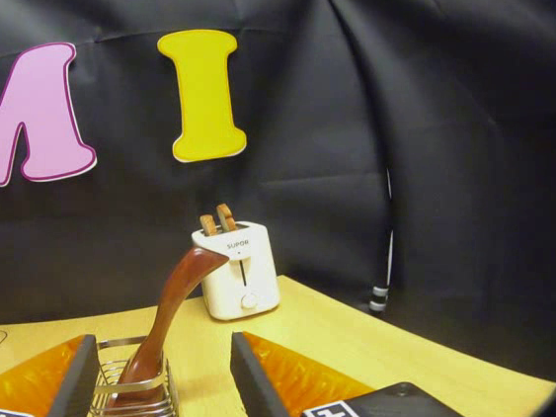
i need the depth for the toaster at (237, 282)
In inches, please. 19.6 in.
i need the depth for pixel (199, 179)
In inches, please. 25.4 in.
i need the depth for pixel (272, 274)
In inches, please. 20.8 in.
i need the depth for pixel (302, 195)
In inches, please. 27.8 in.
i need the depth for pixel (259, 216)
In inches, please. 28.0 in.
